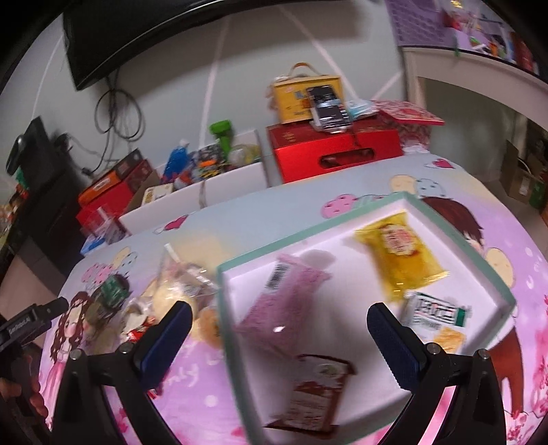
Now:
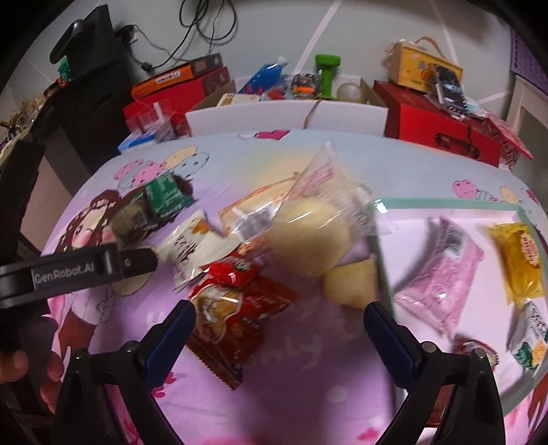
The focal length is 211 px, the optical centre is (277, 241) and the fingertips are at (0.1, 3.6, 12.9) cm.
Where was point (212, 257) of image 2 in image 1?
[133, 328]
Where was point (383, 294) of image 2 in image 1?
[220, 332]
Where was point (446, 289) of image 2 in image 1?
[262, 319]
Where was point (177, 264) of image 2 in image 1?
[120, 335]
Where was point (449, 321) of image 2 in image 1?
[275, 343]
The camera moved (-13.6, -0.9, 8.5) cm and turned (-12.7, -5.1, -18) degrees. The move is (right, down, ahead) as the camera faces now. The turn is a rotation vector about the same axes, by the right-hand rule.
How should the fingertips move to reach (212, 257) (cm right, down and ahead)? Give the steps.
Match in image 1: (133, 328)
Lens distortion: too large to triangulate
Estimated depth ≈ 15.6 cm
Right of the camera ≈ -5.0 cm
Down from the camera ≈ 1.3 cm
Offset = (right, down, depth) − fingertips = (-5.0, 1.3, 15.6) − (0.1, 3.6, 12.9) = (-5.1, -2.3, 2.7) cm
Between the fingers? no
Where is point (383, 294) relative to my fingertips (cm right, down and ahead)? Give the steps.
Match in image 1: (220, 332)
Lens distortion: too large to triangulate
Estimated depth ≈ 14.5 cm
Right of the camera ≈ 8.2 cm
Down from the camera ≈ 4.1 cm
Offset = (right, down, depth) − fingertips = (8.2, 4.1, 14.5) − (0.1, 3.6, 12.9) = (8.1, 0.5, 1.6) cm
Between the fingers? no
